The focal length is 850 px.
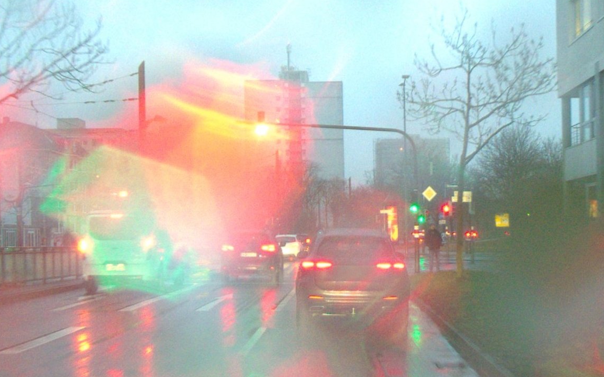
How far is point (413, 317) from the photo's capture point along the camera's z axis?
1292 cm

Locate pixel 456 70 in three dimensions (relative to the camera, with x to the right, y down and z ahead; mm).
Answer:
(4112, -3004, 22444)

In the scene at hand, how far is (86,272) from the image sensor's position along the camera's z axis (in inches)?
880

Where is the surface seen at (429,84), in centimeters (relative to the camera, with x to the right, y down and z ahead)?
(345, -268, 2297)

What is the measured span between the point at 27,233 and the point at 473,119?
41.1 feet

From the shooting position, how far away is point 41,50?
22.8 metres

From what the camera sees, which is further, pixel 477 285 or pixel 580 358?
pixel 477 285

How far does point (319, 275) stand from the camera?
12993 mm

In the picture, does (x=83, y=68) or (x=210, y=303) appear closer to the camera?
(x=210, y=303)

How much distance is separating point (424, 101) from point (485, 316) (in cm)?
899

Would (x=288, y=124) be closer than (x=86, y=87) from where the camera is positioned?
No

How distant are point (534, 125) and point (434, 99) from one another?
3.00 meters

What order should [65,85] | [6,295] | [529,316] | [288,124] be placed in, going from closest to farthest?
[529,316] → [6,295] → [65,85] → [288,124]

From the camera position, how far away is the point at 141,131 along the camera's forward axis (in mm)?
36604

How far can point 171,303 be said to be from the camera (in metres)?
22.4

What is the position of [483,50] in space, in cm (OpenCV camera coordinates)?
(501, -364, 2323)

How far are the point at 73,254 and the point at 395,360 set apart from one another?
11.9 m

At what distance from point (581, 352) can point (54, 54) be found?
57.9ft

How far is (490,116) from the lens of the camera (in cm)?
2233

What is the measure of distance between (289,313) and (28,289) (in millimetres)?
10333

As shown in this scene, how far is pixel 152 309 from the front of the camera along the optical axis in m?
22.3

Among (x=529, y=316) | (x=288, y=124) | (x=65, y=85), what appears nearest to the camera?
(x=529, y=316)

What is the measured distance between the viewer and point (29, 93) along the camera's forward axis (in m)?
22.8
